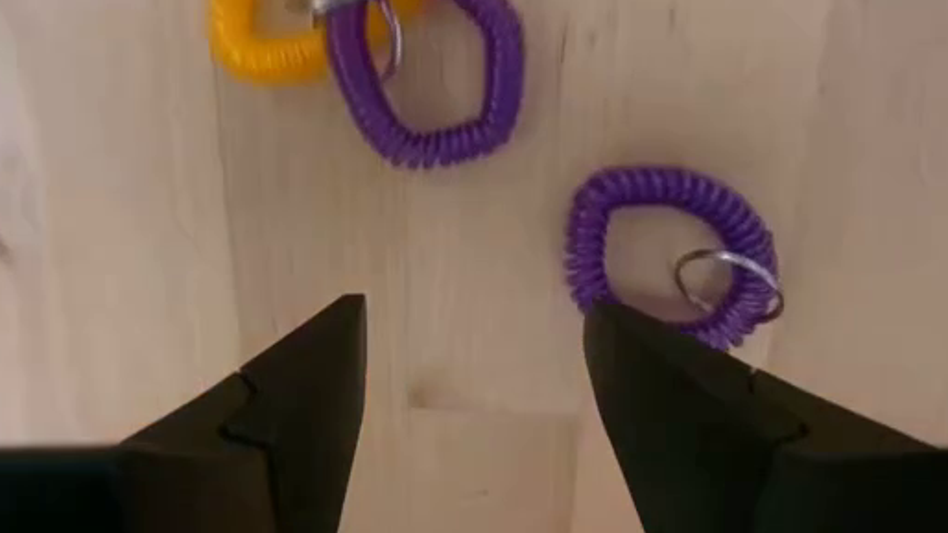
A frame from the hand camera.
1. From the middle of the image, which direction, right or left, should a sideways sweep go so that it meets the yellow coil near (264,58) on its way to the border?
left
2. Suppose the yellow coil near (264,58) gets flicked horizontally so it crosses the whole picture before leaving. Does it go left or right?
right
